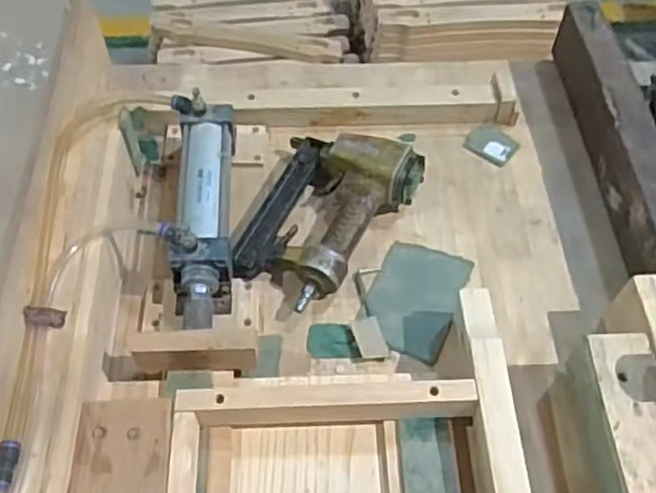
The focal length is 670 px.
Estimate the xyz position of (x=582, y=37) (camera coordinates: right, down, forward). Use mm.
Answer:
(313, -256, 847)

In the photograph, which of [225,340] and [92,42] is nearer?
[225,340]

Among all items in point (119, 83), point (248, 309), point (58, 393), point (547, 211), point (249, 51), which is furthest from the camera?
point (249, 51)

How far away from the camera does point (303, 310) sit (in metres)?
0.713

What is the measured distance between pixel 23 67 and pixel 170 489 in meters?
0.452

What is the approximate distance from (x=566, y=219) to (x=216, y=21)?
4.131ft

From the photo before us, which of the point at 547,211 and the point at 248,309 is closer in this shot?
the point at 248,309

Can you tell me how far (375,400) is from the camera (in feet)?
1.994

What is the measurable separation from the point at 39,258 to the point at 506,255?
19.66 inches

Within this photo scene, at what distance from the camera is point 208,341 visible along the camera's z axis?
0.612 meters

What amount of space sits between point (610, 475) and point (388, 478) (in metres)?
0.188

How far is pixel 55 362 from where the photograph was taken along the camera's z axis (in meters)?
0.587

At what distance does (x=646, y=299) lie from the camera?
0.650 m

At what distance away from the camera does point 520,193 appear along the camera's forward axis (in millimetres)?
826

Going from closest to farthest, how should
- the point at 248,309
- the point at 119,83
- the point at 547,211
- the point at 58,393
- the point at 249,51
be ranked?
the point at 58,393, the point at 248,309, the point at 547,211, the point at 119,83, the point at 249,51

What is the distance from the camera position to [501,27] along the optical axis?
1604 millimetres

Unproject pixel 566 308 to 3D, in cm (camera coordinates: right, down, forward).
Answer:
(25.7, 6.7, 73.1)

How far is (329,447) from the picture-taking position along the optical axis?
0.626 metres

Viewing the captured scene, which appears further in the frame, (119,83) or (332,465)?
(119,83)

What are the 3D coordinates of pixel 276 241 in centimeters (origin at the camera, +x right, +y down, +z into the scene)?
(-5.8, -0.5, 75.5)

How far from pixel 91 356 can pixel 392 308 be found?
1.020 ft

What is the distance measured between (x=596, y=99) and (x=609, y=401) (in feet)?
1.299

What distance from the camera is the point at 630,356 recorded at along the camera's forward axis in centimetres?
62.0
